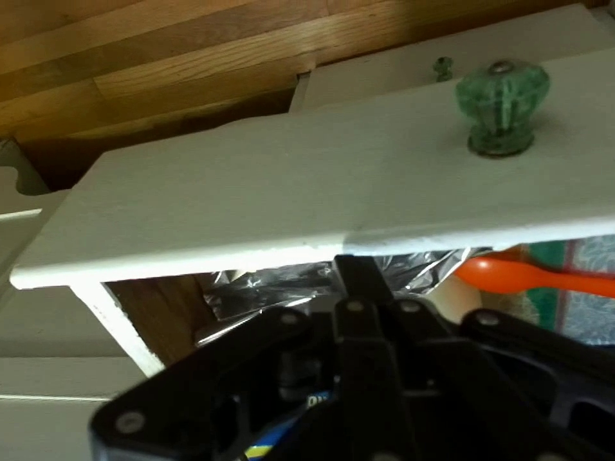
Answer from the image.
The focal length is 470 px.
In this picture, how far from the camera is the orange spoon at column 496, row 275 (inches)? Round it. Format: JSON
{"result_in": 9}
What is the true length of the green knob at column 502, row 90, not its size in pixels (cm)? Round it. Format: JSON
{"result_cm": 4}
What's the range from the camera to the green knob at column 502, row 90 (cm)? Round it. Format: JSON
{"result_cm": 16}
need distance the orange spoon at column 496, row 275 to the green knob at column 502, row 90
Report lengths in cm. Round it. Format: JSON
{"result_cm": 10}
